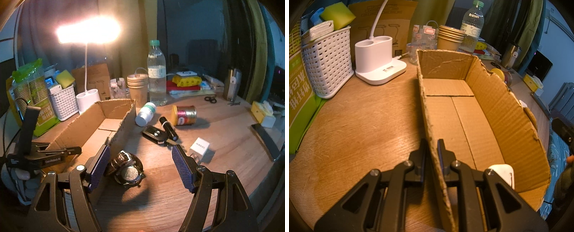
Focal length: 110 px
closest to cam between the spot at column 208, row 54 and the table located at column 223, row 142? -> table located at column 223, row 142
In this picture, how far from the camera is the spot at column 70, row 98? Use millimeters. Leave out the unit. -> 354
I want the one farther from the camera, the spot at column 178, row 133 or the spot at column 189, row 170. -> spot at column 178, row 133
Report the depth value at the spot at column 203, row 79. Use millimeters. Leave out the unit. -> 553
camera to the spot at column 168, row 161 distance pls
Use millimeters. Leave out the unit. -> 206
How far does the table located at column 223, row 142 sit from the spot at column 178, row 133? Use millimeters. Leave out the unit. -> 127
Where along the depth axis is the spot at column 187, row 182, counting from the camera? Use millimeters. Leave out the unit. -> 69
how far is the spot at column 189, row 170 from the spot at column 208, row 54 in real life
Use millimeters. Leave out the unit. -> 882
